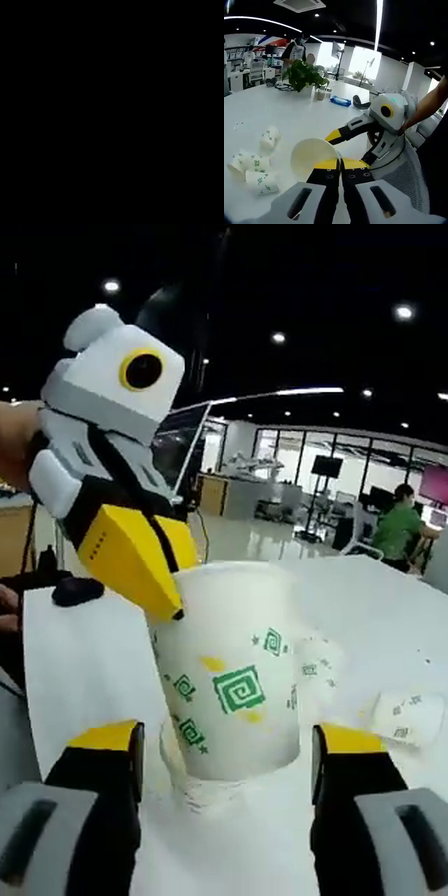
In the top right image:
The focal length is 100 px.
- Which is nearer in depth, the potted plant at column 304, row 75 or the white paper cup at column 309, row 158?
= white paper cup
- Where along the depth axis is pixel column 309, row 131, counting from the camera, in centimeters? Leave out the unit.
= 44.5
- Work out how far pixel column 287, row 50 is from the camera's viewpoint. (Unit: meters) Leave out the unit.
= 1.204
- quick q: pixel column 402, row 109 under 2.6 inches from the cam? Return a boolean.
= false
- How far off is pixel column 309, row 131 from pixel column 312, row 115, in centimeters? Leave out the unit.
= 15.1
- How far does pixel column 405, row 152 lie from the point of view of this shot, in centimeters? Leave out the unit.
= 23.3
